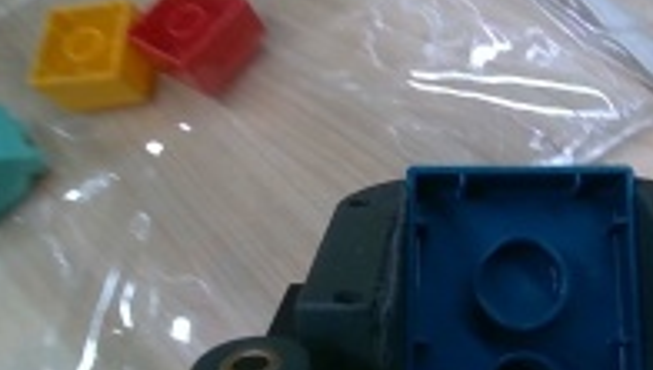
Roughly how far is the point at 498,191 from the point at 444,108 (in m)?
0.139

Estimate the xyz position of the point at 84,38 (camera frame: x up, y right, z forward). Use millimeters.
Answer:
(50, -81, 267)

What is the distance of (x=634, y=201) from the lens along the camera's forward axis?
0.089 m

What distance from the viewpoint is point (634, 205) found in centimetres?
8.9

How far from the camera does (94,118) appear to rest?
0.276 metres

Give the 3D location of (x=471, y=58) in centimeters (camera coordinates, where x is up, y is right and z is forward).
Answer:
(4.2, 4.8, 23.4)

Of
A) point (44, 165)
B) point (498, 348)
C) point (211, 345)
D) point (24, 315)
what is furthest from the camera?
point (44, 165)

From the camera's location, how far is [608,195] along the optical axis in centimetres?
9.1

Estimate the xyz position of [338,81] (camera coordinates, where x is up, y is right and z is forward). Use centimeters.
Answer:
(3.5, 0.5, 24.8)

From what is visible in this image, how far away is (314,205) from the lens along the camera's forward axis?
23.3 cm

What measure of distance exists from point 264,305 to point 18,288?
0.286 feet

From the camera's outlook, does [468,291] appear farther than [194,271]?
No

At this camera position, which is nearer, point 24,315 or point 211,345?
point 211,345

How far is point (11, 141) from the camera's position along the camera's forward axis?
26.4 cm

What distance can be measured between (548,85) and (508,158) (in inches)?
1.10

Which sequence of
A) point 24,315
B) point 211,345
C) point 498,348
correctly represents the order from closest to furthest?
point 498,348, point 211,345, point 24,315

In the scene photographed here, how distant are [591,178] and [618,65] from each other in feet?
0.467

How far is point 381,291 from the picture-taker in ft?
0.243

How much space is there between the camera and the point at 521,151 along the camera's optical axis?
0.216 metres

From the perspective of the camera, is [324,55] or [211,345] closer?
[211,345]

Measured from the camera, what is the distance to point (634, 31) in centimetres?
21.4
